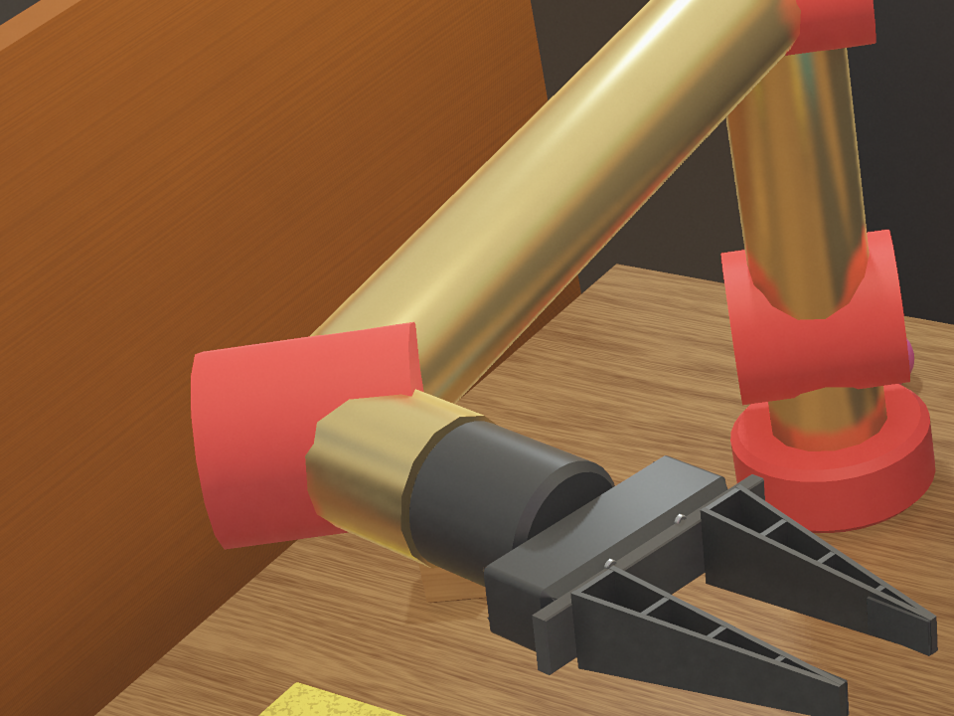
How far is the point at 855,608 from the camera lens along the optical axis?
3.240ft

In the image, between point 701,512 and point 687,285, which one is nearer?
point 701,512

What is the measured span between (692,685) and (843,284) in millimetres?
465

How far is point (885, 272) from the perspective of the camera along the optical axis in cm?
141.7

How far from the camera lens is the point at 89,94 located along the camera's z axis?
55.71 inches

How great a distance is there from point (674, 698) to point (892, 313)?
20.1 centimetres

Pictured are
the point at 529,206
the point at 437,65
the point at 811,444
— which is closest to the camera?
the point at 529,206

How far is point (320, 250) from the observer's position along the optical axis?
1570 millimetres

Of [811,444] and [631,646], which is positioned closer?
[631,646]

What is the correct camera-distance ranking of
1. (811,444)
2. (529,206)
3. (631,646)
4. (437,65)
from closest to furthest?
(631,646) < (529,206) < (811,444) < (437,65)

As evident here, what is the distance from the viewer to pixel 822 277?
139.9 cm

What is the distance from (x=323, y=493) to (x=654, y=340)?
579mm

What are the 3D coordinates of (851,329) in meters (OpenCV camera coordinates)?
(0.169, -0.013, 1.416)

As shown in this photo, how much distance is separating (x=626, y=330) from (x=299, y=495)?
585mm

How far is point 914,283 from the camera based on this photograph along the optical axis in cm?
188.1

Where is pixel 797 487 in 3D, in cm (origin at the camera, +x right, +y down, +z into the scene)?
(14.8, 6.0, 144.7)

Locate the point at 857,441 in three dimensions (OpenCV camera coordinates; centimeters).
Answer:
(17.6, 3.8, 145.5)

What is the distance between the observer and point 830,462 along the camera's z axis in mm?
1447

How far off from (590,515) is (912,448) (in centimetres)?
45.4

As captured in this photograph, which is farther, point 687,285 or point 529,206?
point 687,285

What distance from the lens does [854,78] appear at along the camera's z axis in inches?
72.07

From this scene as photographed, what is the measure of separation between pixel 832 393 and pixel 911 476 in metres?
0.057

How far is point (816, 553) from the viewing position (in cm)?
100.7
